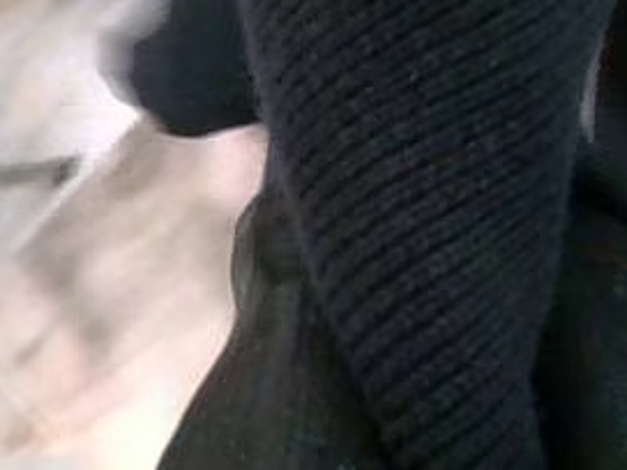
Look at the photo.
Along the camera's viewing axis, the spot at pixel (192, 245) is 37 in out.
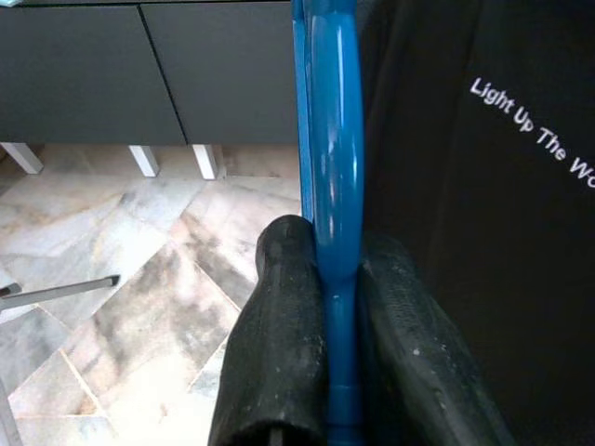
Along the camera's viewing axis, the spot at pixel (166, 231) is 40 in out.
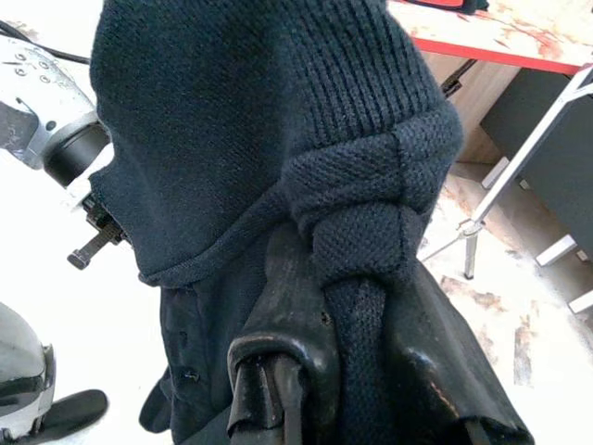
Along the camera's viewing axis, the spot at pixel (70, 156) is 9 in out.
